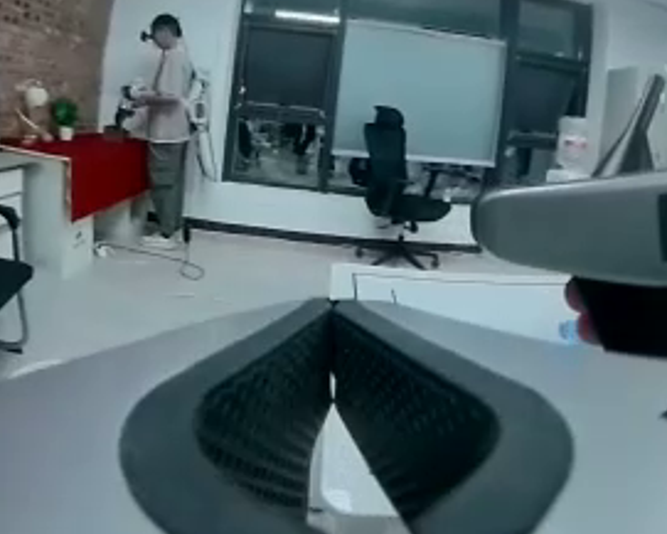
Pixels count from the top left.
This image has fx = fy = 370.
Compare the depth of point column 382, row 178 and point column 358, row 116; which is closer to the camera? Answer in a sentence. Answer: Between point column 382, row 178 and point column 358, row 116, the one that comes first in depth is point column 382, row 178.
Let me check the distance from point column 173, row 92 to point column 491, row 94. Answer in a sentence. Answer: The distance of point column 173, row 92 from point column 491, row 94 is about 9.1 ft.
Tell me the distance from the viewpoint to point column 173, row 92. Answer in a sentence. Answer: Along the camera's viewing axis, point column 173, row 92 is 6.8 ft out.
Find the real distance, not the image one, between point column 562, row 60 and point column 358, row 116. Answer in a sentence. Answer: A straight line from point column 562, row 60 to point column 358, row 116 would be 7.1 ft long.
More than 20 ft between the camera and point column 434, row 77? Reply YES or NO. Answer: NO
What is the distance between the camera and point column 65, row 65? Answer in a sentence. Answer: The camera is separated from point column 65, row 65 by 6.6 ft.
